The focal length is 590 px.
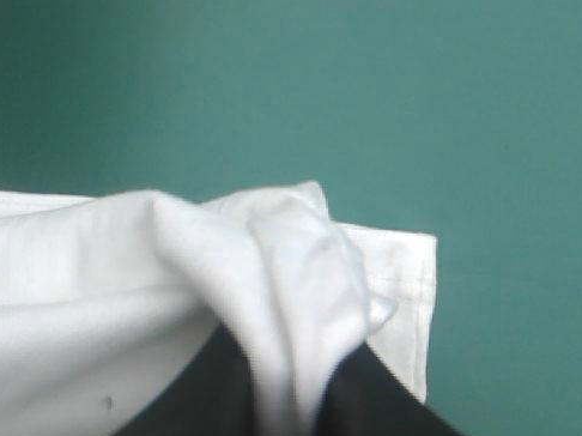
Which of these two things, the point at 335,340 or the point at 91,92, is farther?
the point at 91,92

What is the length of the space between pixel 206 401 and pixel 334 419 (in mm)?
17

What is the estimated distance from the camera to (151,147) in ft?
0.648

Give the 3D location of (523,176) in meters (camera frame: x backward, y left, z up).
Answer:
(-0.204, -0.079, 0.014)

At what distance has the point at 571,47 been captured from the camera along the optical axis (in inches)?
8.29

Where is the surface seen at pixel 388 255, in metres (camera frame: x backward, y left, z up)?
(-0.197, -0.032, -0.012)

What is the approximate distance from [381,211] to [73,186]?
0.337 ft

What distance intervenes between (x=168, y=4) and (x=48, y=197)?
7.8 centimetres

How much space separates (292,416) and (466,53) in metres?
0.155

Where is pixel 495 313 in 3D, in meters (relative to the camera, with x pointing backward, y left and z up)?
(-0.198, -0.066, -0.031)

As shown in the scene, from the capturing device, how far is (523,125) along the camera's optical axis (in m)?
0.206

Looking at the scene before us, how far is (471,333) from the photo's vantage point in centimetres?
19.6

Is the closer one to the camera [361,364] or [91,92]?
[361,364]

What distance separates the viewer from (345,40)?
20.6 cm

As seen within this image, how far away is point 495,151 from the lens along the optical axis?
204 millimetres

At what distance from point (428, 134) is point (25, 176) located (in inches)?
5.35

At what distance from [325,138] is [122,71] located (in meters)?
0.073

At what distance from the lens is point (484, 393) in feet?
0.638

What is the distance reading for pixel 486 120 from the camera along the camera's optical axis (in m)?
0.205

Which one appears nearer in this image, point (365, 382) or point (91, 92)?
point (365, 382)

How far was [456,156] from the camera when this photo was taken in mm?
203
